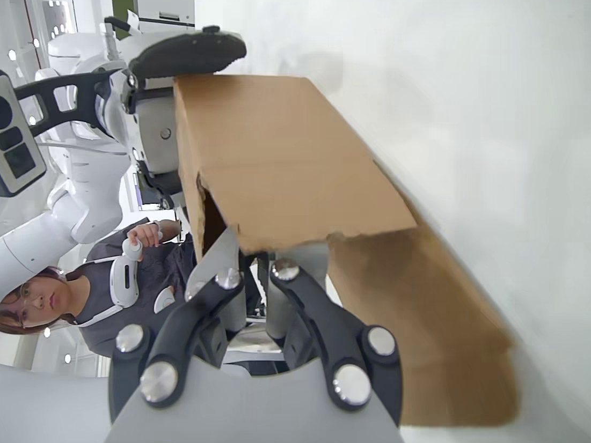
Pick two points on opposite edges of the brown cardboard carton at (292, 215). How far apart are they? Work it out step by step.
Physical size ≈ 20.2 cm
Edge pixels: (183, 76), (458, 425)
Apparent size = sqrt((458 - 183)^2 + (425 - 76)^2) = 444 px
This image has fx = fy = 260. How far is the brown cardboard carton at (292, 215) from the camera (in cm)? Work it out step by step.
Depth = focal length * physical size / apparent size = 260 * 20.2 / 444 = 11.8 cm
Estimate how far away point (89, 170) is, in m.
0.352
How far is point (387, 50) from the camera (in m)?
0.099
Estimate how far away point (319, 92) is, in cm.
14.7
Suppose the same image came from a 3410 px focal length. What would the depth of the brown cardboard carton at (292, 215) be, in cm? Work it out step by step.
Depth = focal length * physical size / apparent size = 3410 * 20.2 / 444 = 155.1 cm
